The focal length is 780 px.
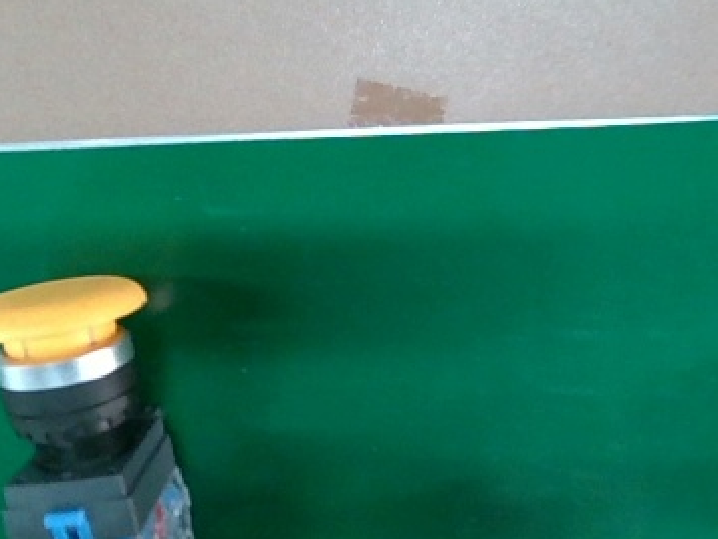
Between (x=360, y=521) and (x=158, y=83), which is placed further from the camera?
(x=158, y=83)

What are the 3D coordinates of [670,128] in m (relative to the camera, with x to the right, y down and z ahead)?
(0.073, -0.033, 0.179)

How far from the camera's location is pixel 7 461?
20.1 cm

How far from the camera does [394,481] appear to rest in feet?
0.647

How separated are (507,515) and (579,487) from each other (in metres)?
0.020

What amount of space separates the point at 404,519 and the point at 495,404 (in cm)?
3.8

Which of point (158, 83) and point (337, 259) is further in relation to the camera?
point (158, 83)

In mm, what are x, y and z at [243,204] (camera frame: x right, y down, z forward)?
(-27, -15, 187)

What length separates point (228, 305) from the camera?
19.1cm

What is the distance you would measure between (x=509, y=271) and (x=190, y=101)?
125mm

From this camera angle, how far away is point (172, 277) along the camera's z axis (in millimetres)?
191

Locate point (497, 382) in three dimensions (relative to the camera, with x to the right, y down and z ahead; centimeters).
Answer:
(3.4, 2.8, 19.2)

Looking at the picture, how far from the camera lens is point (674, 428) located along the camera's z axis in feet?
0.630

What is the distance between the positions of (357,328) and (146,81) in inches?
4.68

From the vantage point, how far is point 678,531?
196 millimetres

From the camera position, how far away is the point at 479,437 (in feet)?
0.638

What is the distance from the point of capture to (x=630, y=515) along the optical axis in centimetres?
19.6

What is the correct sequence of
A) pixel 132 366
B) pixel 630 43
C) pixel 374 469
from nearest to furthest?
pixel 132 366
pixel 374 469
pixel 630 43

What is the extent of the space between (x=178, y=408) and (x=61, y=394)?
3.7 cm

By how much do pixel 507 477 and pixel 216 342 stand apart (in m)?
0.081

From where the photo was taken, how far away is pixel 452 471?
0.196 meters

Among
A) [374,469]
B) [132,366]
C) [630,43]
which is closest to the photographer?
[132,366]

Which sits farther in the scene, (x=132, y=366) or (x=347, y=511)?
(x=347, y=511)
